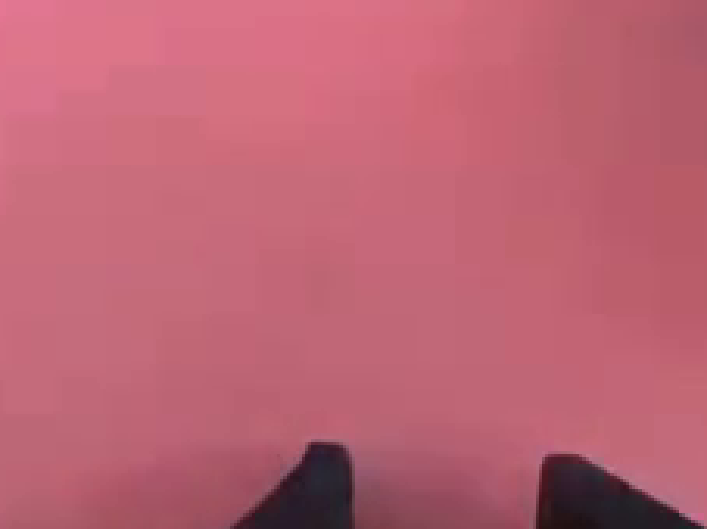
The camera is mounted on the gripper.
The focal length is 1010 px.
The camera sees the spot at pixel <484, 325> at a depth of 11.7 cm.
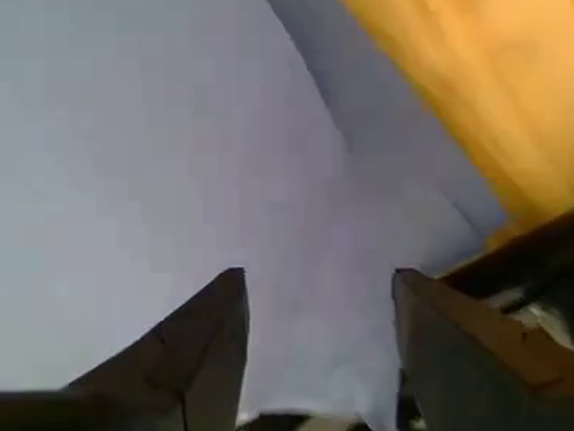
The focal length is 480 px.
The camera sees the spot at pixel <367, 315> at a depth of 23.2 cm.
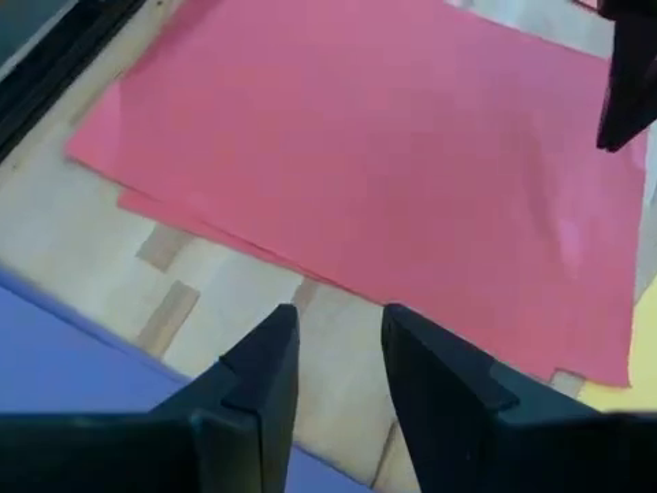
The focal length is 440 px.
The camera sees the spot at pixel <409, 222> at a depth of 27.2 cm.
